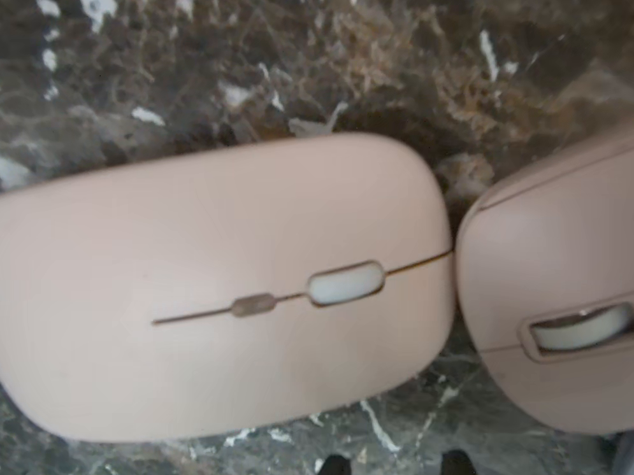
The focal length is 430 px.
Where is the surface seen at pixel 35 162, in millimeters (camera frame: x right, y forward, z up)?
(-65, 117, 17)

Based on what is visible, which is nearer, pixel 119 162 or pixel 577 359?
pixel 577 359

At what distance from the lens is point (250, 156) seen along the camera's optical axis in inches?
3.53

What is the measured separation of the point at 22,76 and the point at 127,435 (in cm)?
8.0

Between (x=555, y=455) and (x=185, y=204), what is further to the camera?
(x=555, y=455)

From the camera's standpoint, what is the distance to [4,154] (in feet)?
0.386

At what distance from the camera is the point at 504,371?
88mm

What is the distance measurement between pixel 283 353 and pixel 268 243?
0.073ft

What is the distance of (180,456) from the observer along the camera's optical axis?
0.129 meters

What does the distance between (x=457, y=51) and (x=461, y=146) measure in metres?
0.020

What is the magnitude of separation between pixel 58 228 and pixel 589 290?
103mm

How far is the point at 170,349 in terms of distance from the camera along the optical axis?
94 millimetres

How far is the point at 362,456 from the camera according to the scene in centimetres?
12.1

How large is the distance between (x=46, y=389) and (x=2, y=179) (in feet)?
0.163

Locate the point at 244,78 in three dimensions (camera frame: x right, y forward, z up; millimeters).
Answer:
(-15, 104, 35)

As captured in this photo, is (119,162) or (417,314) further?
(119,162)

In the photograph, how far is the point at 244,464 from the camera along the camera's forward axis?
12.7cm

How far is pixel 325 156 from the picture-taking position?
8.8 cm

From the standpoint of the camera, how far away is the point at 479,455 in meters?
0.115

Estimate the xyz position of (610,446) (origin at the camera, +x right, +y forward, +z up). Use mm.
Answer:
(83, 108, -55)

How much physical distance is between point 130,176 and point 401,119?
58 millimetres
